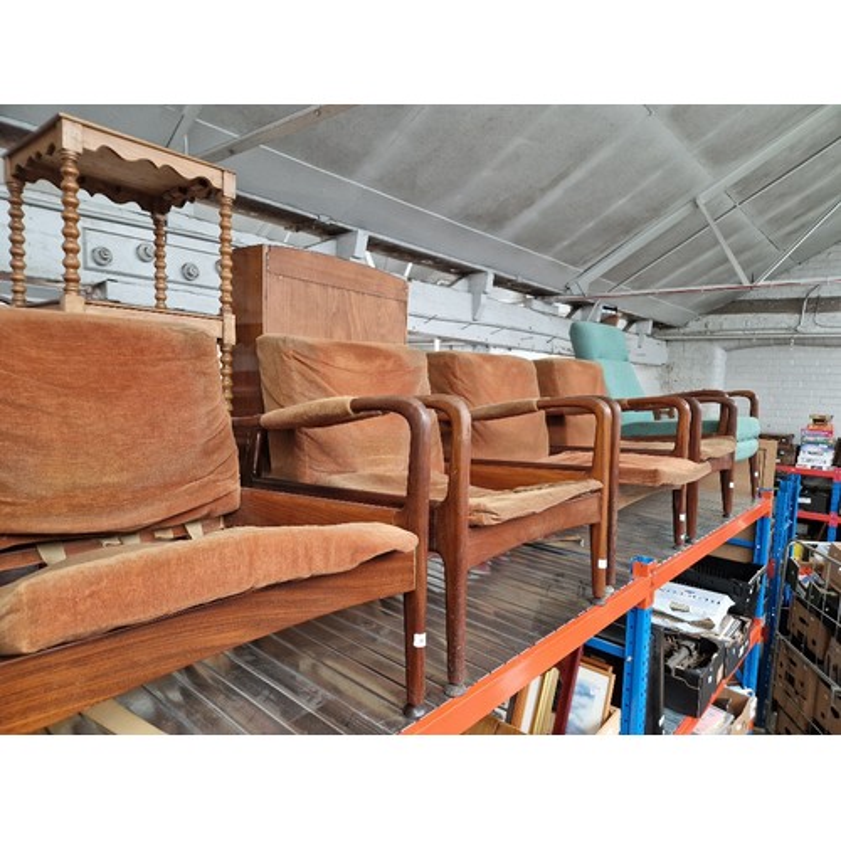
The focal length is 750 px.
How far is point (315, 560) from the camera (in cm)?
124.1
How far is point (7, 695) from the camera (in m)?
1.01
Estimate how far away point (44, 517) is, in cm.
145.3
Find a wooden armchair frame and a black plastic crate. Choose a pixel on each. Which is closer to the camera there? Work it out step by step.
Wooden armchair frame: pixel (456, 503), depth ≈ 154.0 cm
Black plastic crate: pixel (727, 581), depth ≈ 331.1 cm
Compare the depths: 154.0 < 331.1
Closer: wooden armchair frame
